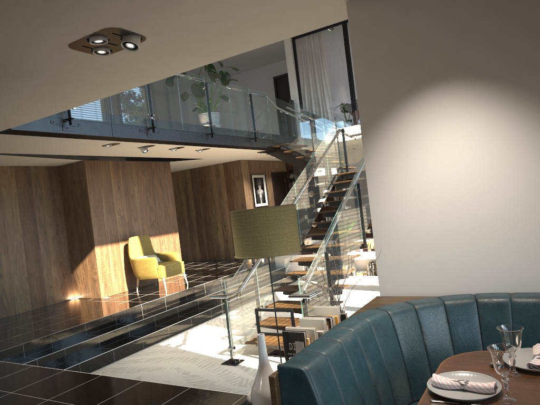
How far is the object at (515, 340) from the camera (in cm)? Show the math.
Endpoints: (514, 324), (511, 376)
Physical size ≈ 21.2 cm
Size in the image = √((514 − 511)² + (376 − 324)²) = 52 px
Focal length ≈ 470 px
Distance from the camera = focal length × physical size / size in the image = 470 × 21.2 / 52 = 191.6 cm
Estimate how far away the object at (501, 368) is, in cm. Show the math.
Endpoints: (501, 343), (502, 403)
Physical size ≈ 21.4 cm
Size in the image = √((502 − 501)² + (403 − 343)²) = 60 px
Distance from the camera = focal length × physical size / size in the image = 470 × 21.4 / 60 = 167.6 cm
